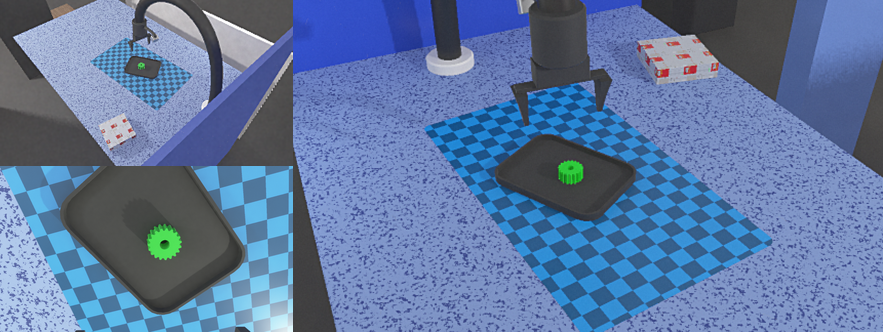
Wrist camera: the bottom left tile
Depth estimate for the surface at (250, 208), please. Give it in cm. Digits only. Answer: 23.4
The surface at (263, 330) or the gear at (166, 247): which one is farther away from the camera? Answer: surface at (263, 330)
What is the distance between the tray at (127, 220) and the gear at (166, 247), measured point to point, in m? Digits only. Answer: 0.051
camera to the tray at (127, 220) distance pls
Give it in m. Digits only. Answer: 0.230
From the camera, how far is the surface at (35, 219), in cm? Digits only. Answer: 22.8
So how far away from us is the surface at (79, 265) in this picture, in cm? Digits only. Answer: 25.2
